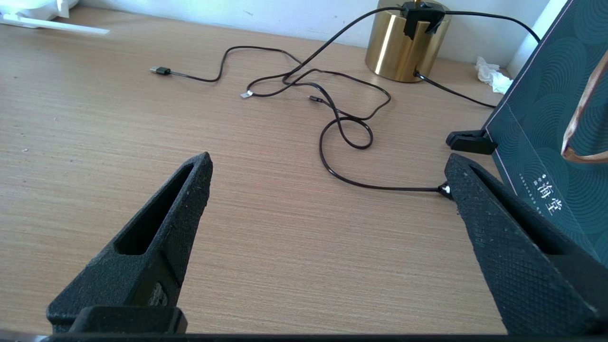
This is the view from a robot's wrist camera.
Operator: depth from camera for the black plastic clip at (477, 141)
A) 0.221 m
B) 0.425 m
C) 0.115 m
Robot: B
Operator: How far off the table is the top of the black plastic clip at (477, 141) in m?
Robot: 0.019 m
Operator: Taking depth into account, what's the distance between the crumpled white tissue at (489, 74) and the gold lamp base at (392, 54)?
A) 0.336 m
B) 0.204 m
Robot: B
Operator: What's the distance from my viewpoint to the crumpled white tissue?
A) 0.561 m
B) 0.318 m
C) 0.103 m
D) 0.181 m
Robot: A
